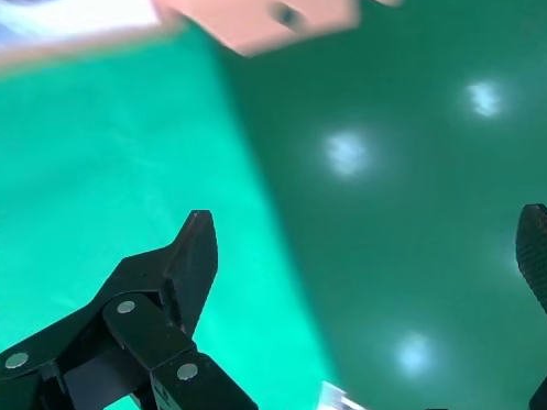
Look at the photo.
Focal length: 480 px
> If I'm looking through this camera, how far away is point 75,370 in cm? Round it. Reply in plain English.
I'd say 10cm.
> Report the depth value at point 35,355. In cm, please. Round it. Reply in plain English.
The camera is 9cm from point 35,355.
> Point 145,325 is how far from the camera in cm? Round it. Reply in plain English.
Around 10cm.
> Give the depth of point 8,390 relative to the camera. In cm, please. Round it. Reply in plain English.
It's about 8cm away.
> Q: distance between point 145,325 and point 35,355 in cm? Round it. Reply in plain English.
Close to 2cm.
